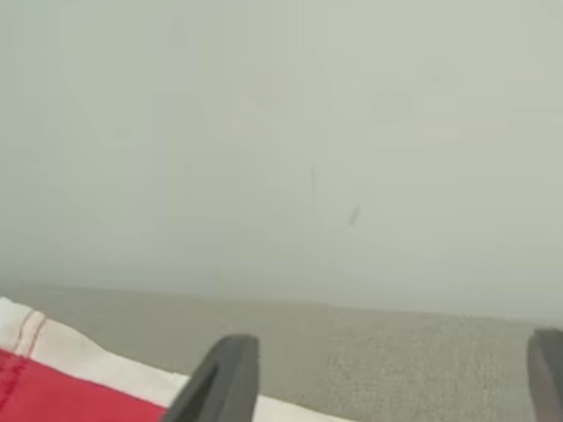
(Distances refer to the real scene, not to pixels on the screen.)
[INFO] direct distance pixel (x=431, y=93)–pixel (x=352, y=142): 70 mm.
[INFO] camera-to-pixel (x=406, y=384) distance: 322 mm.
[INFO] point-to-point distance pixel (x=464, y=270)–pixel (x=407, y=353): 193 mm.
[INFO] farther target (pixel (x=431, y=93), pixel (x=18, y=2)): Pixel (x=18, y=2).
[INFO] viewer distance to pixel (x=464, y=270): 524 mm.
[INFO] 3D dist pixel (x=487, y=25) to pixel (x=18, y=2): 345 mm.
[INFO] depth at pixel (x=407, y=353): 351 mm.
